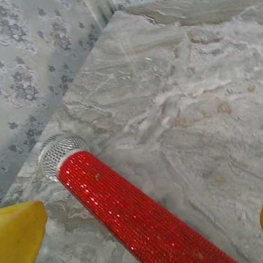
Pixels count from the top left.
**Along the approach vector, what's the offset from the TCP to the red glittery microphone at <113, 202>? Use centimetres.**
Counting only the direction the gripper points, the red glittery microphone at <113, 202> is ahead of the jaw tips by 5.2 cm.

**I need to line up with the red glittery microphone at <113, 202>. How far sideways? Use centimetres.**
Measured left/right from the fingertips, the red glittery microphone at <113, 202> sits 2.8 cm left.

